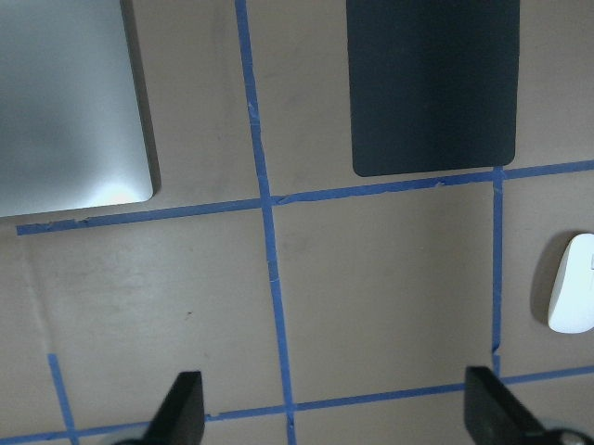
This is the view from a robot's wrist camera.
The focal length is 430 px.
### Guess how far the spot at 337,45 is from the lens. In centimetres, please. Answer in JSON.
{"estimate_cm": 40.2}

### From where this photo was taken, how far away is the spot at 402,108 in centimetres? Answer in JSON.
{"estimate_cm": 41.7}

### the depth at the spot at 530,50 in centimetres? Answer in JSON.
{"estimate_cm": 41.0}

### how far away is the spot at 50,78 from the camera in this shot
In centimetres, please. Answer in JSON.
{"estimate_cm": 39.2}

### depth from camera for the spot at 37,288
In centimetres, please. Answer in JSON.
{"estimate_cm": 44.4}

